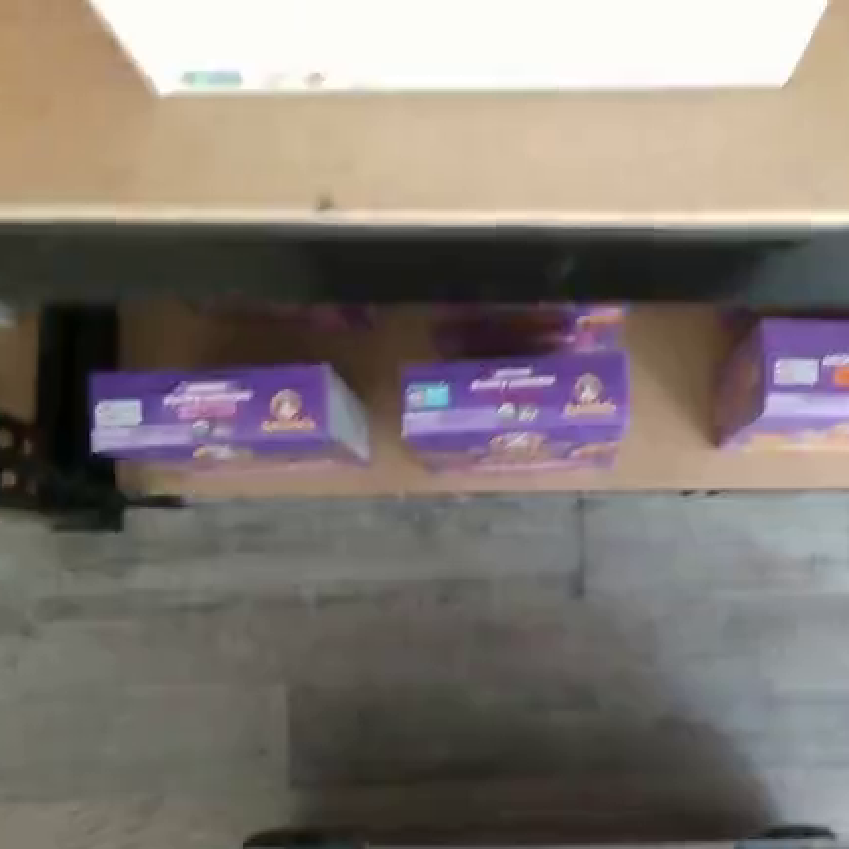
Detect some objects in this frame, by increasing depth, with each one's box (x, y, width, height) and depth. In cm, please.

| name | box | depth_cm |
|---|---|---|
| white box | [91, 0, 736, 95] | 24.7 |
| purple snack box | [91, 365, 278, 97] | 71.5 |
| purple snack box | [403, 351, 225, 119] | 71.9 |

